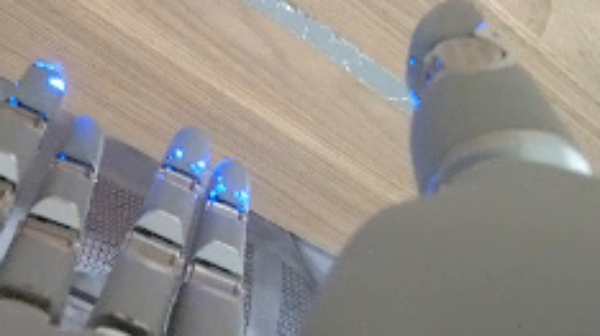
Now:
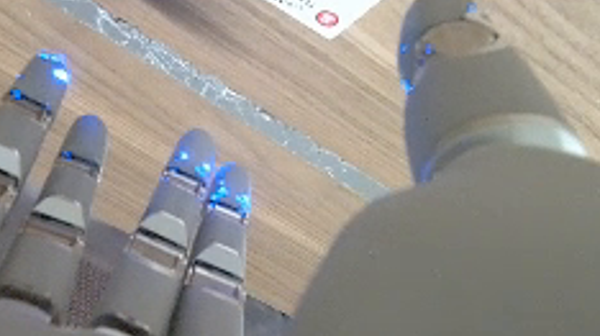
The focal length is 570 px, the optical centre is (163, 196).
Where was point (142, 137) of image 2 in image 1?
[162, 38]
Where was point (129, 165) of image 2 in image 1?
[149, 72]
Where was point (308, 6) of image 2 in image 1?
out of view
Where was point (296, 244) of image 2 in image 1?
[308, 152]
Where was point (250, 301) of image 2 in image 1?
[259, 219]
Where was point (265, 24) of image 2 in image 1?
out of view
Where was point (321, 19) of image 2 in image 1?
out of view
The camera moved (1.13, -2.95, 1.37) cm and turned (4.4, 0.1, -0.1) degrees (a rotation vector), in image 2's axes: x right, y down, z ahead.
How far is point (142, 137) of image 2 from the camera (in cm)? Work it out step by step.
In image 1: (162, 38)
Lens distortion: small, but non-square pixels can throw off triangulation
Depth ≈ 33.7 cm
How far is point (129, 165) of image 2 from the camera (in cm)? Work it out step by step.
In image 1: (149, 72)
Lens distortion: small, but non-square pixels can throw off triangulation
Depth ≈ 38.2 cm
